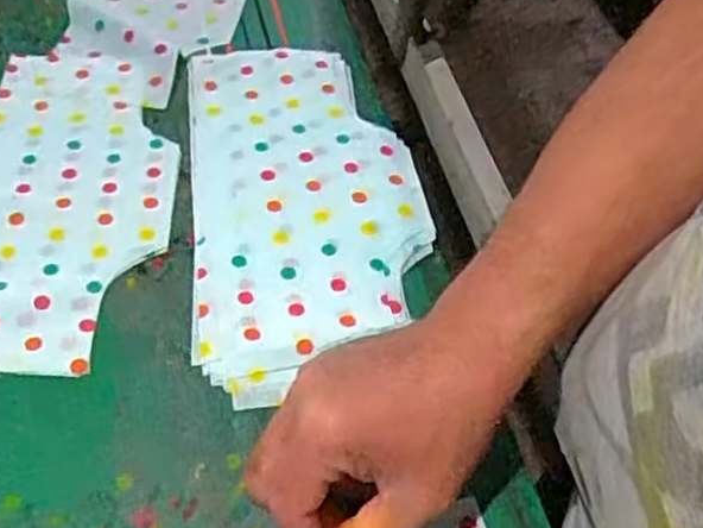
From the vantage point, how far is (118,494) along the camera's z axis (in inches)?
16.54

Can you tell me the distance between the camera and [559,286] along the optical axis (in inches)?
15.17

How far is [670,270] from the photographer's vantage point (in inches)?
13.66

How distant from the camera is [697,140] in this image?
0.40 metres

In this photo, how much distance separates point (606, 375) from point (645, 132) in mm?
120

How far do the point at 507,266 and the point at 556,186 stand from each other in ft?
0.15

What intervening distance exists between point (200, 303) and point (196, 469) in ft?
0.35

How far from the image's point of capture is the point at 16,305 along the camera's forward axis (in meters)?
0.49

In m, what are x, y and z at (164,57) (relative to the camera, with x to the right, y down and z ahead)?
(-0.145, -0.157, 0.642)

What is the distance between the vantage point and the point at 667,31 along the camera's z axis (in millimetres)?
415

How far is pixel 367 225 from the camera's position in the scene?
21.21 inches

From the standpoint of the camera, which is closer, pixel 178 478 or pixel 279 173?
pixel 178 478

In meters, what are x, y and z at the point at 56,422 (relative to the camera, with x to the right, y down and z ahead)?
(-0.164, 0.088, 0.448)

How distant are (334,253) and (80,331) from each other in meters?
0.16

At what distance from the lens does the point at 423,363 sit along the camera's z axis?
377 millimetres

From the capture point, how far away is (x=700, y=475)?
29.4 cm

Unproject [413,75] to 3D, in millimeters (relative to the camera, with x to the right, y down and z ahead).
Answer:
(49, -150, 677)

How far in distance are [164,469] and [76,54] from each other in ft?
1.22

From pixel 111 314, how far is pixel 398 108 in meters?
0.25
